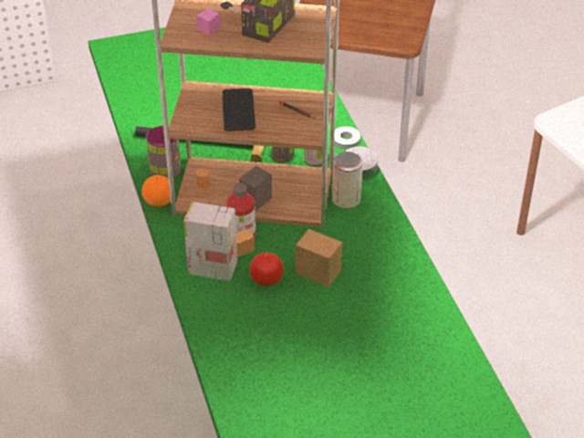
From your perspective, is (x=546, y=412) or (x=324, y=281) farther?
(x=546, y=412)

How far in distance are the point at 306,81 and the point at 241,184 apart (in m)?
0.591

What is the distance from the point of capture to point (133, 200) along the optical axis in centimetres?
397.0

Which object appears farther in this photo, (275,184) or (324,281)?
(275,184)

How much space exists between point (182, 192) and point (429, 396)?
2.578ft

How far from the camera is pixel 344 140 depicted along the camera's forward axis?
289.5 centimetres

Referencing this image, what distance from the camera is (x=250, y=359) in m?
2.417

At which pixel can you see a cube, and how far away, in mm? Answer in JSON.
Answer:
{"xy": [208, 21], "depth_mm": 2421}

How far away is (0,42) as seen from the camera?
167.74 inches

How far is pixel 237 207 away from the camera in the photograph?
2597 mm

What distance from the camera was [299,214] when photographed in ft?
8.894

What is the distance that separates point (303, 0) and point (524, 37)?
107.7 centimetres

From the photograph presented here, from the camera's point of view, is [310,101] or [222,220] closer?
[222,220]

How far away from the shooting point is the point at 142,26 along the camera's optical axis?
4707 mm

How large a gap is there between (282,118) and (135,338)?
117.2 cm

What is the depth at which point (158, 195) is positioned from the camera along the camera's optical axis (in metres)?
2.705

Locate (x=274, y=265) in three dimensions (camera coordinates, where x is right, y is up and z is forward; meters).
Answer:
(-0.038, -0.097, 2.527)

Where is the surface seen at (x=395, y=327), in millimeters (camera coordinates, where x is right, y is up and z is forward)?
(215, -224, 2482)
